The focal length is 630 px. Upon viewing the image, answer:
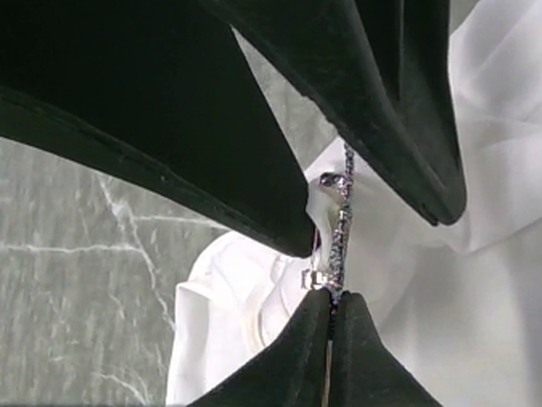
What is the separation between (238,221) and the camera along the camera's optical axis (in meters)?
0.137

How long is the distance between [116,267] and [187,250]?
0.074 m

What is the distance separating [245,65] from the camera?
0.146m

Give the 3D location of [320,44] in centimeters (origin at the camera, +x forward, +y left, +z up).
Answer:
(8.6, -0.7, 2.1)

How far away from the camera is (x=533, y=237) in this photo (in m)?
0.202

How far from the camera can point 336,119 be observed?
100 mm

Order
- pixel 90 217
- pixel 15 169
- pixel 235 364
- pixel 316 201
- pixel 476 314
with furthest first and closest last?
pixel 15 169 → pixel 90 217 → pixel 235 364 → pixel 476 314 → pixel 316 201

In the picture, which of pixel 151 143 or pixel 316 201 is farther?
pixel 316 201

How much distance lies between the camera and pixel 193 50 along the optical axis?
13.4cm

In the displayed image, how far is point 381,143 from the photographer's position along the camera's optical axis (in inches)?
4.11

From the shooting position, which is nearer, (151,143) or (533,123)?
(151,143)

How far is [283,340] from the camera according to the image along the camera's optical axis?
4.34 inches

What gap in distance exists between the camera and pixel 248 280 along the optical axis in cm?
30.3

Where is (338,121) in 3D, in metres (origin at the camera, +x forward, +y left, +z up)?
(0.100, -0.011, 0.013)

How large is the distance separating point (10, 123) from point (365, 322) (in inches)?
2.76

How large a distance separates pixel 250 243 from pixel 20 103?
0.203 metres

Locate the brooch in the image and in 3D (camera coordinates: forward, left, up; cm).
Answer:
(341, 216), at (14.1, -1.6, -0.3)

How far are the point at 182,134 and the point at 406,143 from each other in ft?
0.147
